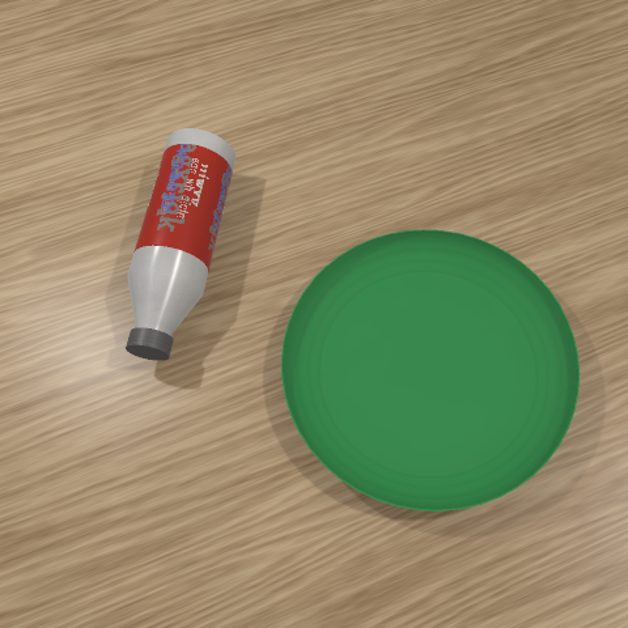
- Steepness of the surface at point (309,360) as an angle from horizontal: 28°
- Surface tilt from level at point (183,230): 27°
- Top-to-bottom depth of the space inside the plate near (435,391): 0.8 in
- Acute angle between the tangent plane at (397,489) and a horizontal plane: 34°
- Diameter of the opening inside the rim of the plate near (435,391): 8.2 in
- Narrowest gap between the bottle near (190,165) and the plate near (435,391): 2.7 in
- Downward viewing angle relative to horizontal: 65°
